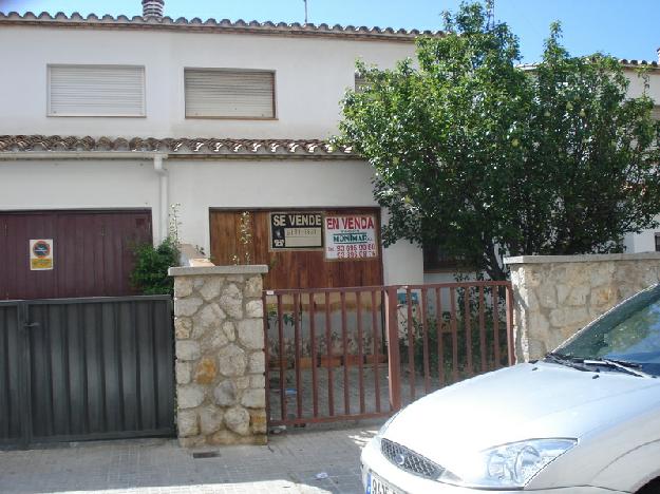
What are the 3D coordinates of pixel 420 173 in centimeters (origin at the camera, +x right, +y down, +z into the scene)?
(117, -94, 903)

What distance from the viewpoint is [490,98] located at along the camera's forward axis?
28.5ft

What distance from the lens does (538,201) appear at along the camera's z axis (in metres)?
8.90

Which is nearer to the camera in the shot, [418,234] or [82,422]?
[82,422]

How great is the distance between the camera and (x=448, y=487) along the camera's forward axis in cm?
336

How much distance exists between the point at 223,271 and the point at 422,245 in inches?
176

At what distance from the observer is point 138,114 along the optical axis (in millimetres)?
11562

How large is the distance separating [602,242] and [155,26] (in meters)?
7.79

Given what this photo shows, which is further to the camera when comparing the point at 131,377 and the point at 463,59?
the point at 463,59

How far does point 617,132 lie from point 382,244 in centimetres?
357

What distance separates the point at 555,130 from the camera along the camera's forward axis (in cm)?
904

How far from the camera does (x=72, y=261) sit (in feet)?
32.0

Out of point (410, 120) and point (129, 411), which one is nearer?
point (129, 411)

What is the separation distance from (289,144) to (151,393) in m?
4.98

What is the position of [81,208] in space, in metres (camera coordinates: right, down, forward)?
(-3.44, -0.54, 9.76)

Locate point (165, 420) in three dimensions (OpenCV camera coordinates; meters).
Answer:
(-1.57, 1.65, 6.70)

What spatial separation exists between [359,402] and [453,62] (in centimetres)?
472

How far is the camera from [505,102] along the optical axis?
8.65 meters

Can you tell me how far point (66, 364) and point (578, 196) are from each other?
643cm

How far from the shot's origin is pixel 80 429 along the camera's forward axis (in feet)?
21.5

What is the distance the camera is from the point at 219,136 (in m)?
11.7
